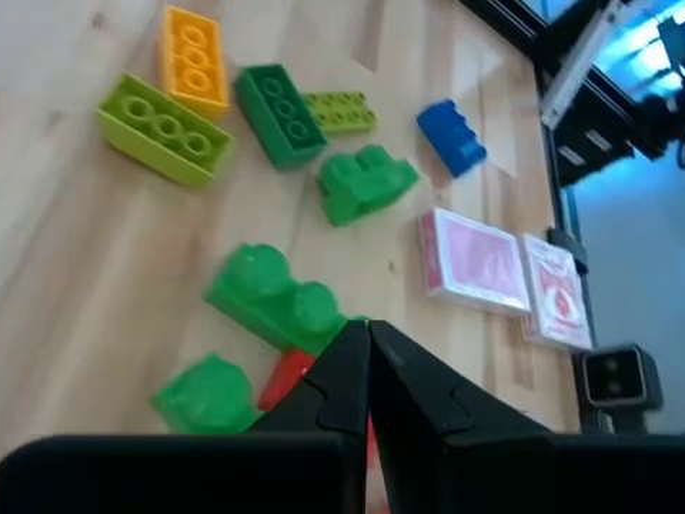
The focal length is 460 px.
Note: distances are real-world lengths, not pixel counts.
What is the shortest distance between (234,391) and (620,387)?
12.21 inches

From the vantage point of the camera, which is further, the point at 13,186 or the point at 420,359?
the point at 13,186

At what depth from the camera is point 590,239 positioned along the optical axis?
89.64 inches

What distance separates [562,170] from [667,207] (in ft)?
9.485

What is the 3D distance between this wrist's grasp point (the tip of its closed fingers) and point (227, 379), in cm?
10.0

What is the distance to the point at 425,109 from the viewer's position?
39.5 centimetres

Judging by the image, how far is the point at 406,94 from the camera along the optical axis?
411 mm

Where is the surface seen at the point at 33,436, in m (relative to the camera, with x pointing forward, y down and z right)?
(0.174, 0.070, -0.120)

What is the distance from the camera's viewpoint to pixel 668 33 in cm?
391.8

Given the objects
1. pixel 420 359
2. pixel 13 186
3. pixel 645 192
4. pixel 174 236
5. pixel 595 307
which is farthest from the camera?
pixel 645 192

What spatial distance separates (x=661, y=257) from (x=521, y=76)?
2.659 m

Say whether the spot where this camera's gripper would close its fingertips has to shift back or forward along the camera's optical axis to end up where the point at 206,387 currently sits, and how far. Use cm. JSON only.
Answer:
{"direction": "forward", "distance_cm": 7.3}

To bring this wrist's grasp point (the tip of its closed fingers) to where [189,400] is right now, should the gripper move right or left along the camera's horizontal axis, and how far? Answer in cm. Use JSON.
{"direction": "left", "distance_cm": 6.9}

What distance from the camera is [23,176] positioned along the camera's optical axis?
20.7 cm

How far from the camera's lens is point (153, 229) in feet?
0.765

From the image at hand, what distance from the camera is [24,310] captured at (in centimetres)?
18.8

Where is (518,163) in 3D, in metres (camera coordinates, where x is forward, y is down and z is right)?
(0.479, -0.096, 0.180)

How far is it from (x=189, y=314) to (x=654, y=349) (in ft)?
8.353

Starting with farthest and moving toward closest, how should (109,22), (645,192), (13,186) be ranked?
1. (645,192)
2. (109,22)
3. (13,186)

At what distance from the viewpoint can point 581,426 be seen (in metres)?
0.370

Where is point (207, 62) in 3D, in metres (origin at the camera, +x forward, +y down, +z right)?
(0.273, -0.116, -0.080)

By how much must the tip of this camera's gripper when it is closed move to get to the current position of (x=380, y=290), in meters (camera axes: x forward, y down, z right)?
(0.195, 0.002, 0.018)

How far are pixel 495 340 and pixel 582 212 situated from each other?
7.527 ft

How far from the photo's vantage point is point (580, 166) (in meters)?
0.717

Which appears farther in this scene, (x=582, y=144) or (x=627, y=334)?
(x=627, y=334)

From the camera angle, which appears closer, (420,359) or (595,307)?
(420,359)

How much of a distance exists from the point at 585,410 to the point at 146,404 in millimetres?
335
